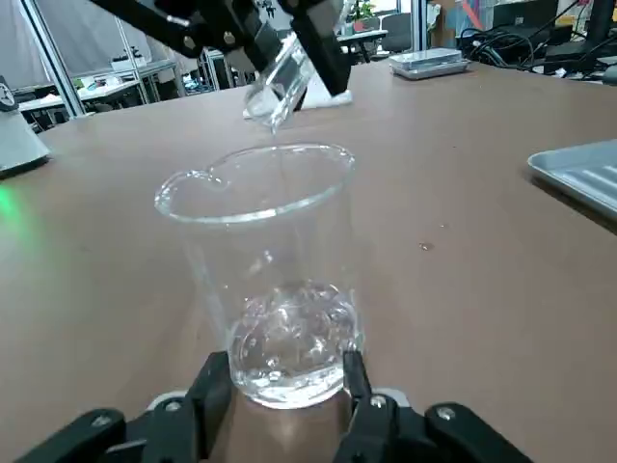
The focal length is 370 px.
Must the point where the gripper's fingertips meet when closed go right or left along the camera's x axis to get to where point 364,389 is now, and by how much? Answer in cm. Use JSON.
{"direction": "right", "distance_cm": 2.6}

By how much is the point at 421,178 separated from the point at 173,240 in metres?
0.239

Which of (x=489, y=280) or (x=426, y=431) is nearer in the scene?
(x=426, y=431)

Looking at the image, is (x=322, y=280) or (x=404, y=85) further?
(x=404, y=85)

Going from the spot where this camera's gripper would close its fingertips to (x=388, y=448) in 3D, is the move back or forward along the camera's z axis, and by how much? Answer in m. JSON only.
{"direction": "back", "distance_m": 0.075}

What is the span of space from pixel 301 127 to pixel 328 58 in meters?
0.369

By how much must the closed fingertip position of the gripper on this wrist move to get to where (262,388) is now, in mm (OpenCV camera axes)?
(-13, 16, 13)

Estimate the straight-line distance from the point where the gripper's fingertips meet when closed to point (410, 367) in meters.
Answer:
0.060

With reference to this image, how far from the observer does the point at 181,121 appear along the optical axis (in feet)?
2.821

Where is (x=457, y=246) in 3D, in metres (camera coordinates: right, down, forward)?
(0.101, 0.009, 0.255)

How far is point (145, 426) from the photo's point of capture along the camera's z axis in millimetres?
98

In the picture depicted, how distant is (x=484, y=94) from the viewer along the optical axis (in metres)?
0.630

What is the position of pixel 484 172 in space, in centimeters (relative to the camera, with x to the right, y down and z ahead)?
(16.7, -5.8, 35.5)

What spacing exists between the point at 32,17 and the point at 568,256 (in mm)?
1568

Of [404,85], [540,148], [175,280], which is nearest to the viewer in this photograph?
[175,280]

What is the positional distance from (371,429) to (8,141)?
0.782 m

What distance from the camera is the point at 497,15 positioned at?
1.065m

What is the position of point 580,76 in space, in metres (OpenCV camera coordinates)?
(0.480, -0.277, 0.657)

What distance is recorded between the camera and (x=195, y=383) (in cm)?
12.3

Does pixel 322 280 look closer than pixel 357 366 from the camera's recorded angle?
No

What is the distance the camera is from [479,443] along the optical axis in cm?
8.8

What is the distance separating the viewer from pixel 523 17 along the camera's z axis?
1026 millimetres

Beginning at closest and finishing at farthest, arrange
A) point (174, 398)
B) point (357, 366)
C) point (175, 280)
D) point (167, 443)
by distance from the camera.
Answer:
point (167, 443)
point (174, 398)
point (357, 366)
point (175, 280)

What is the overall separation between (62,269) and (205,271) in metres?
0.229

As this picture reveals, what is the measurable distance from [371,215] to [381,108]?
0.406 meters

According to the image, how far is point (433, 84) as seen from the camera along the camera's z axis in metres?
0.776

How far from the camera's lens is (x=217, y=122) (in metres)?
0.779
